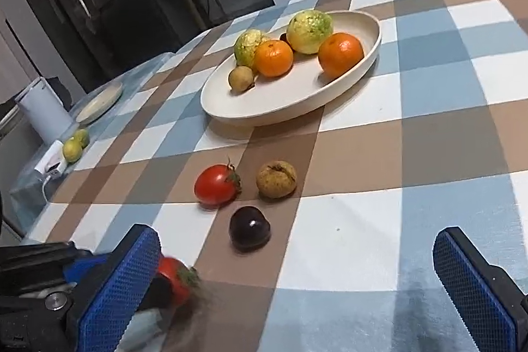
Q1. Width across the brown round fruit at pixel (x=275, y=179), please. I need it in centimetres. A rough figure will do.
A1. It measures about 3cm.

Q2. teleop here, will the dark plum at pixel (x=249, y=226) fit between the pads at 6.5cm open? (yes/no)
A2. Yes

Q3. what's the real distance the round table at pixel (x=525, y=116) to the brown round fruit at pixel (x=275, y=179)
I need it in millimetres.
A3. The distance is about 177mm.

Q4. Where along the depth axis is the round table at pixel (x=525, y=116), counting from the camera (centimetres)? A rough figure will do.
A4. 19cm or so.

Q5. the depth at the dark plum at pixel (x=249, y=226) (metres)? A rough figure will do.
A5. Its depth is about 0.20m.

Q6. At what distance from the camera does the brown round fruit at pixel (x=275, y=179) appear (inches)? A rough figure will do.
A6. It's 9in away.

